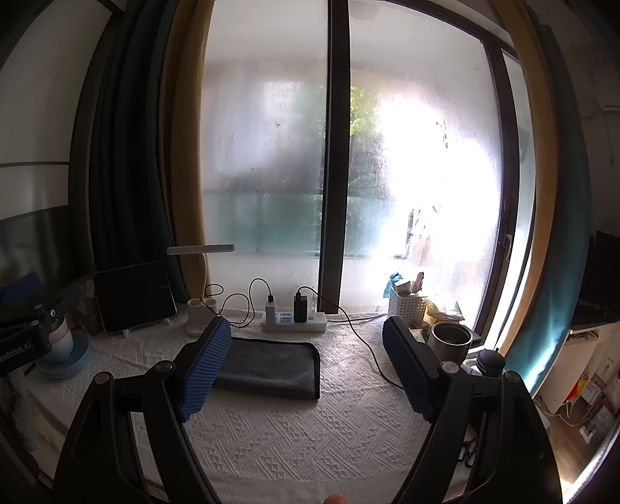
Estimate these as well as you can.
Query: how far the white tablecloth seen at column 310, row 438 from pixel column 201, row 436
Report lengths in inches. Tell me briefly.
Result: Just about 7.4 inches.
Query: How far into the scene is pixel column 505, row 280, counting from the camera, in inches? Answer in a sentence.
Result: I'd say 35.0 inches.
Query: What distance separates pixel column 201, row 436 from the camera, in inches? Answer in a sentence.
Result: I'd estimate 11.5 inches.
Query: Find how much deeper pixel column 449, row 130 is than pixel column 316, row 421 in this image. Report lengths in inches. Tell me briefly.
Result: About 13.9 inches further away.
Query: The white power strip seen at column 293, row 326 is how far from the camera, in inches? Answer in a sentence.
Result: I'd estimate 26.0 inches.
